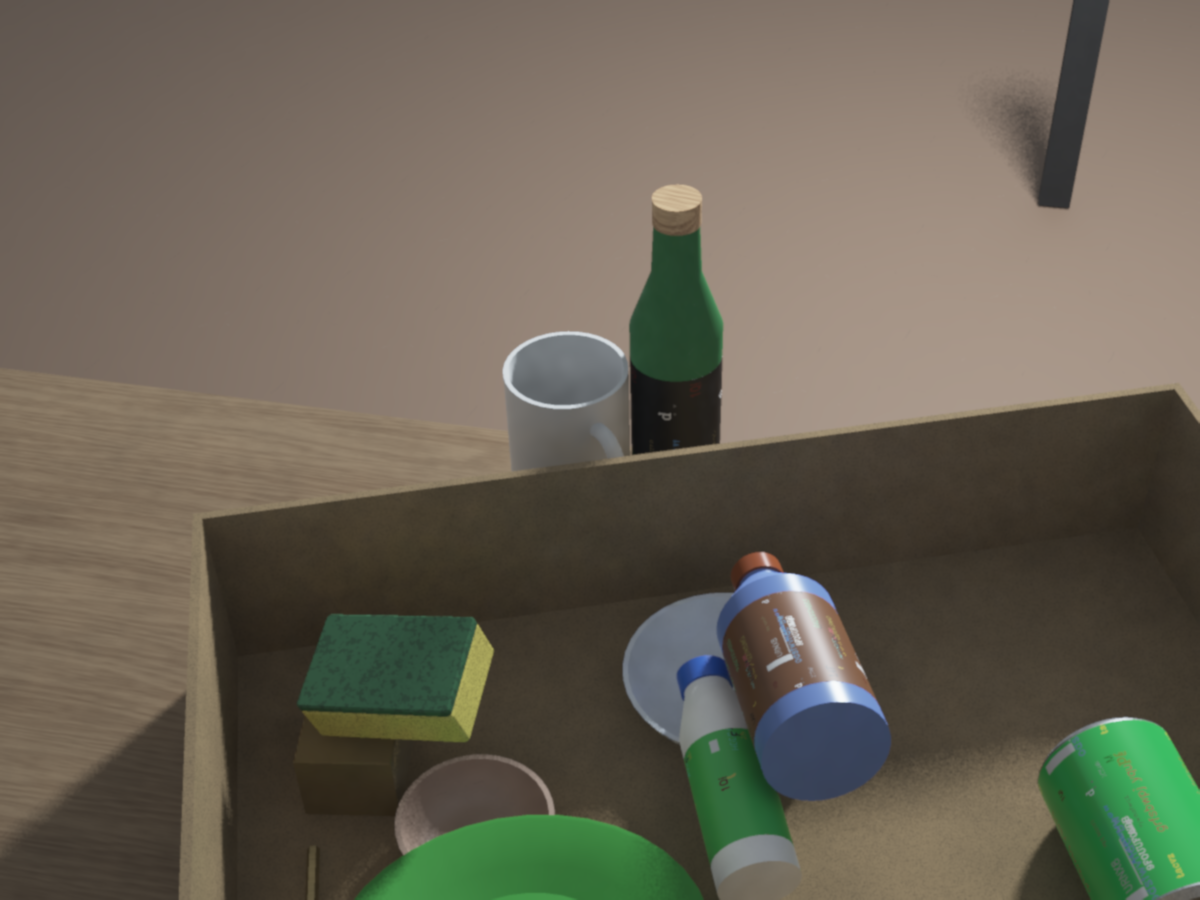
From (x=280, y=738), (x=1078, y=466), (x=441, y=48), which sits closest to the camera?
(x=280, y=738)

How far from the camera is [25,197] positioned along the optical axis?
118.27 inches

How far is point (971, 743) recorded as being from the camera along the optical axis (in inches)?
36.01

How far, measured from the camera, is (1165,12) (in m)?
3.465

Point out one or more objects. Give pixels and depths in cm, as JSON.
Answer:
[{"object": "bottle", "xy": [799, 683], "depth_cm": 79.4}, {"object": "mug", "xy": [564, 383], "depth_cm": 107.0}]

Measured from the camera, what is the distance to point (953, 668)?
0.958m

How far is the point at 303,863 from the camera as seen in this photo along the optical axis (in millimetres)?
865

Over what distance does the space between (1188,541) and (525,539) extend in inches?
16.14

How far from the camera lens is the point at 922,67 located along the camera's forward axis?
10.833 ft

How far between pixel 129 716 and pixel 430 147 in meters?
2.283

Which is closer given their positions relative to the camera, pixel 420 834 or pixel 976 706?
pixel 420 834

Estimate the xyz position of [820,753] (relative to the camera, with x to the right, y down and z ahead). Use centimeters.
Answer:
(11.1, 15.3, 79.8)

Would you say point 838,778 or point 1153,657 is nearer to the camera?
point 838,778

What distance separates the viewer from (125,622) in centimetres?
101.1

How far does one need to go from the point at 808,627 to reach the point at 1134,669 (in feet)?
0.821

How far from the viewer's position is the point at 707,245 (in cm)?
281.5

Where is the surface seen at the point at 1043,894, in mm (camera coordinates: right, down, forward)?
(235, 235, 837)

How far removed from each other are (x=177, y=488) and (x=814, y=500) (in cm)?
44.7
